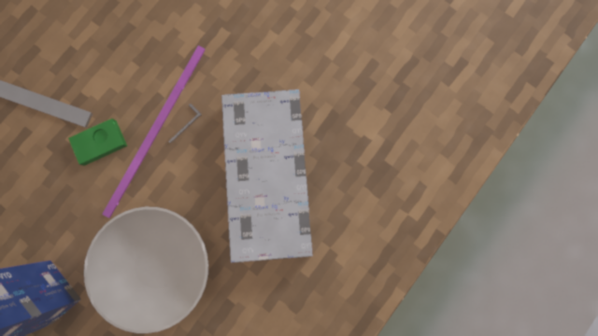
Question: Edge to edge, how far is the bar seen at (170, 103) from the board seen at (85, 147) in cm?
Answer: about 1.8 cm

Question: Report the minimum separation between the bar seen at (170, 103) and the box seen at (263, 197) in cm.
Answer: about 6.5 cm

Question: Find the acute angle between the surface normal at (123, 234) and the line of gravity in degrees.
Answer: about 45°

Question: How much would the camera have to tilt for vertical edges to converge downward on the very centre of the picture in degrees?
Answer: about 7°

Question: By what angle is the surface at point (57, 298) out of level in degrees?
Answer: about 90°

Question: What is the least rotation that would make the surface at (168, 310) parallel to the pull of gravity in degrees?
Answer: about 43°

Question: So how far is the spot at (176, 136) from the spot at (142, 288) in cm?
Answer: about 20.7 cm

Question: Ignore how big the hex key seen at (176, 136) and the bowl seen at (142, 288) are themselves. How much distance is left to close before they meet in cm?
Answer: about 9.7 cm

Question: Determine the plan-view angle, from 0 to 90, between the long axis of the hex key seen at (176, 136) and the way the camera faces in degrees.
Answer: about 42°

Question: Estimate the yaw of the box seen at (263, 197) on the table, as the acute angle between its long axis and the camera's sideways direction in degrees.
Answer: about 86°

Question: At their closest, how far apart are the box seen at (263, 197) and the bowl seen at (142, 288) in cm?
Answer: about 2.8 cm

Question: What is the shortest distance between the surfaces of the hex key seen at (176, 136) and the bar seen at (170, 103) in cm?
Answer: about 1.9 cm

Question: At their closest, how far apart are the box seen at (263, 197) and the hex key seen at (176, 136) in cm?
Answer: about 3.5 cm

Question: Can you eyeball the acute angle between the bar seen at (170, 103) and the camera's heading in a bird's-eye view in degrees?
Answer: about 24°

